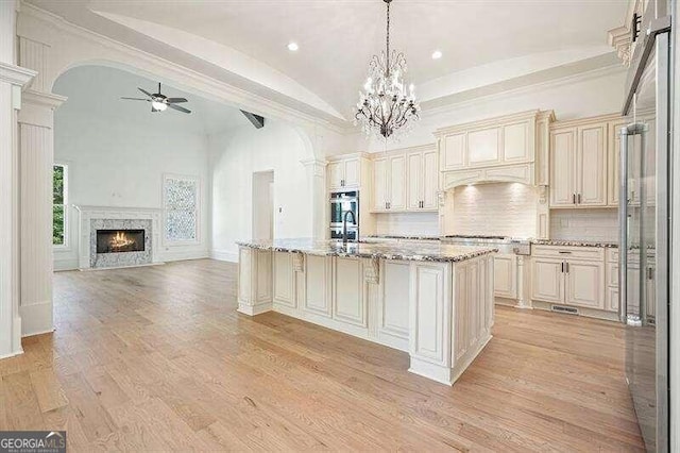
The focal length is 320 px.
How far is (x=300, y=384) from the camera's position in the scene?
7.07 ft

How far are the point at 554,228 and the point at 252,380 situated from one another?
14.6 feet

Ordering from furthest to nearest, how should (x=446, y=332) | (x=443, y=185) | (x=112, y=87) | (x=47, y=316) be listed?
1. (x=112, y=87)
2. (x=443, y=185)
3. (x=47, y=316)
4. (x=446, y=332)

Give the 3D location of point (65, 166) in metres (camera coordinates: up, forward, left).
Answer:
(1.33, 7.00, 6.10)

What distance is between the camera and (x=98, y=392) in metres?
2.01

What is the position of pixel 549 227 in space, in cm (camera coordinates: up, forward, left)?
(-1, 443, -295)

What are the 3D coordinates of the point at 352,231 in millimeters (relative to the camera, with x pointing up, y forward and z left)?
(-93, 6125, -238)

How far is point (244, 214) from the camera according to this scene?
28.1 ft

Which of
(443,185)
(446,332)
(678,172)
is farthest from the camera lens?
(443,185)

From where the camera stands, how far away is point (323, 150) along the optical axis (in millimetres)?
6441

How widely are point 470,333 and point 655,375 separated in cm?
122

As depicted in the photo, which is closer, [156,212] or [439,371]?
[439,371]

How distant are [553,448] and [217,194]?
9.33 metres

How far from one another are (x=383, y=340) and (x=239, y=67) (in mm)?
4064

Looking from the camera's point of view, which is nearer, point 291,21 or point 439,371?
point 439,371

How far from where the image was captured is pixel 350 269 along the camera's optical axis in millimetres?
3105

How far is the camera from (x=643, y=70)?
150 cm

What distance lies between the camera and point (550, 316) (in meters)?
3.82

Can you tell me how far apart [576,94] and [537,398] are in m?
4.28

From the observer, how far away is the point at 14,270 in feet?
8.59

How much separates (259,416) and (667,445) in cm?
183

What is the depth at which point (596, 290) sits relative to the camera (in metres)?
3.70

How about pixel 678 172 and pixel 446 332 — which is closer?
pixel 678 172
